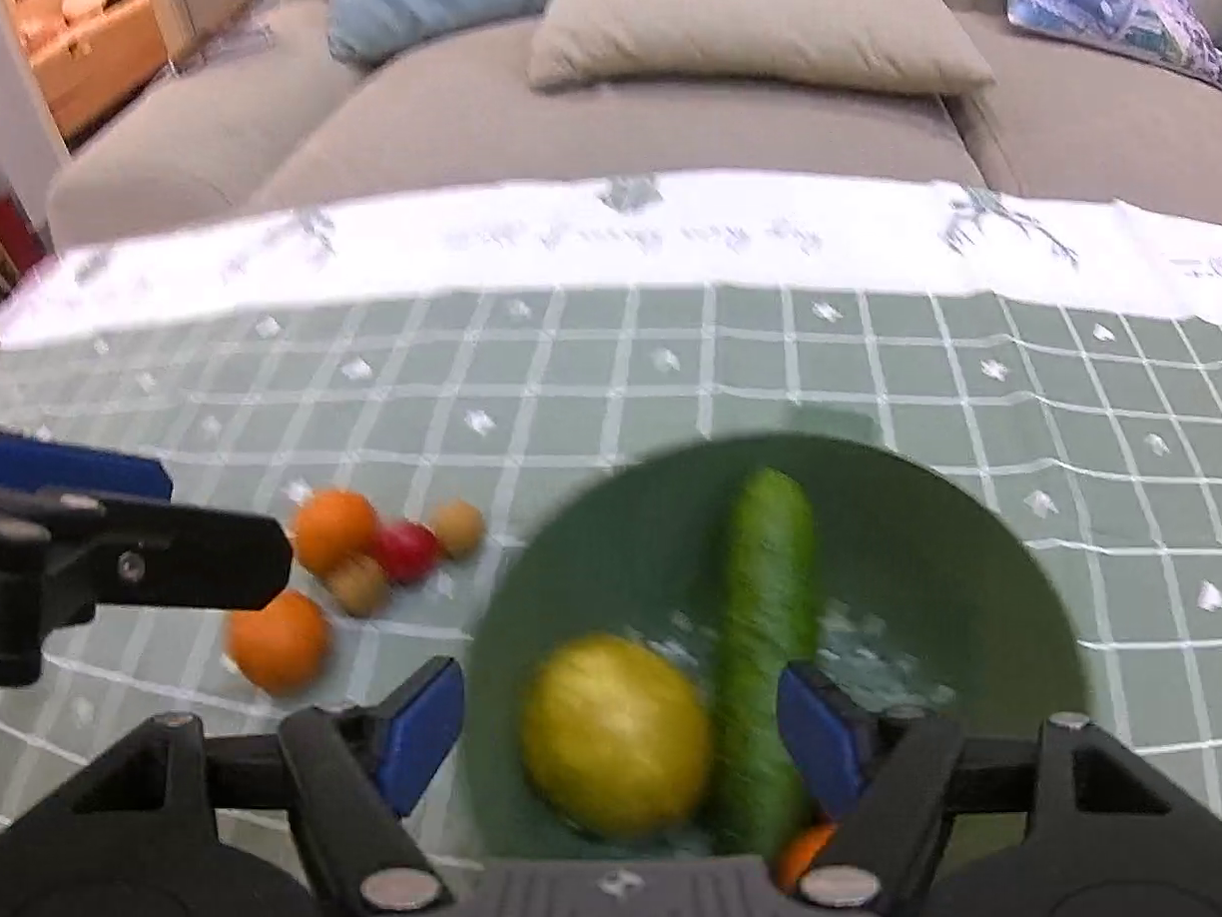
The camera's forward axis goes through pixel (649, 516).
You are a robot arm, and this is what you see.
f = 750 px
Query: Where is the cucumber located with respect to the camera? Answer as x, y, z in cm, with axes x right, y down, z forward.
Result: (4.9, 2.5, 25.2)
